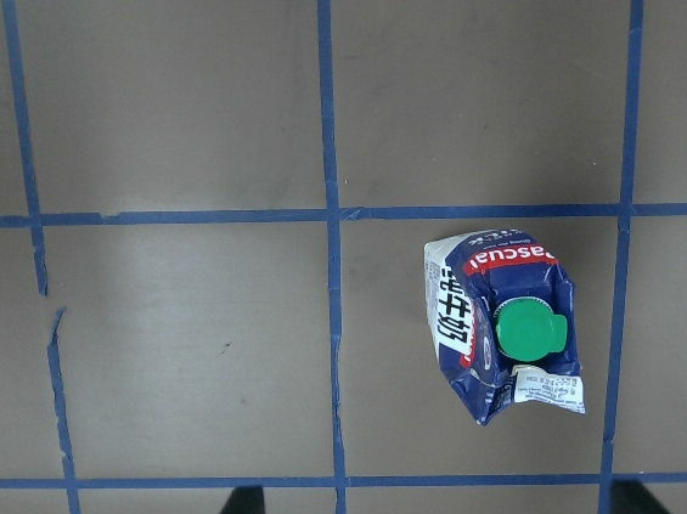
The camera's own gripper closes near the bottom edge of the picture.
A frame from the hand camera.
Q: What's the approach-axis offset to the green cap from the fingertips?
[a] 22.4 centimeters
[b] 7.0 centimeters
[c] 12.5 centimeters
[d] 3.9 centimeters
A: [c]
Q: Compute the lateral displacement of the green cap from the center of the fingertips.
[a] right: 5.7 centimeters
[b] left: 5.7 centimeters
A: [a]
Q: Based on the wrist camera, what up or down move of the end effector aligns it with the green cap?
[a] up: 2.6 centimeters
[b] down: 2.6 centimeters
A: [a]
